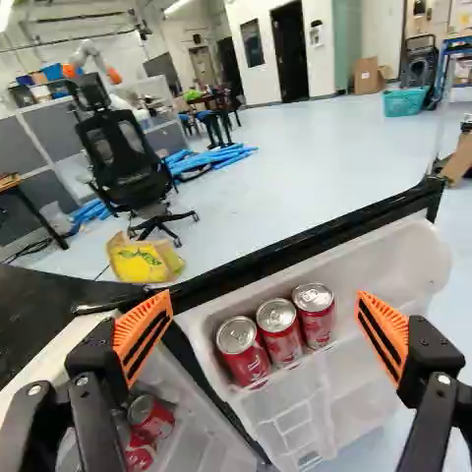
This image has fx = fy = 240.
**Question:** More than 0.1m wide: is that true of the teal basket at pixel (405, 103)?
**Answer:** Yes

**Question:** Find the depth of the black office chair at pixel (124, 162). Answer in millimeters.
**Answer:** Roughly 1556mm

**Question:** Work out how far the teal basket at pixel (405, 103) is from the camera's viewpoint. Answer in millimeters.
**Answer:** Roughly 3381mm

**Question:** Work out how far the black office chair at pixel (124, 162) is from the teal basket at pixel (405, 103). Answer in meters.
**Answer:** Roughly 3.827m

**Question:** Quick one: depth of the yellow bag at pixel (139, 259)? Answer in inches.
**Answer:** Roughly 57.7in

